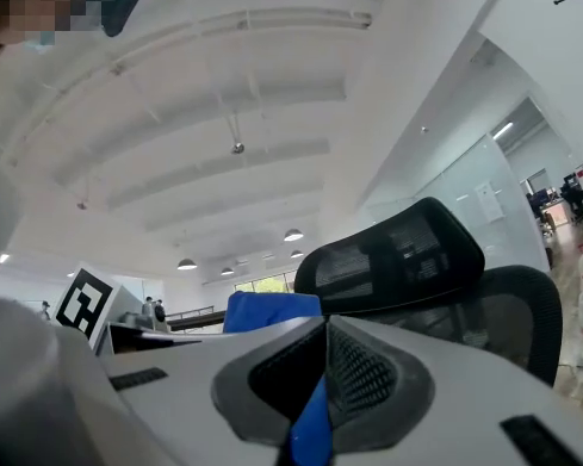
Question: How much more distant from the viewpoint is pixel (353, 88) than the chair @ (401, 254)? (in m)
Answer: 1.82 metres

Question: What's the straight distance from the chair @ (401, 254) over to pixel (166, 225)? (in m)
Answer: 5.85 metres

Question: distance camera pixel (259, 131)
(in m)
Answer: 2.99 metres

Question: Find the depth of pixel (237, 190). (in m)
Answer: 4.43 metres

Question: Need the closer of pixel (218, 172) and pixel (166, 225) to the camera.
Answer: pixel (218, 172)

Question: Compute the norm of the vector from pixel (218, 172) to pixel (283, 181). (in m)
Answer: 1.55 metres

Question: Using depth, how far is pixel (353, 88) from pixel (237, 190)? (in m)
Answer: 3.35 metres

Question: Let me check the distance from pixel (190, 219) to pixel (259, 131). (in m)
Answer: 3.11 metres

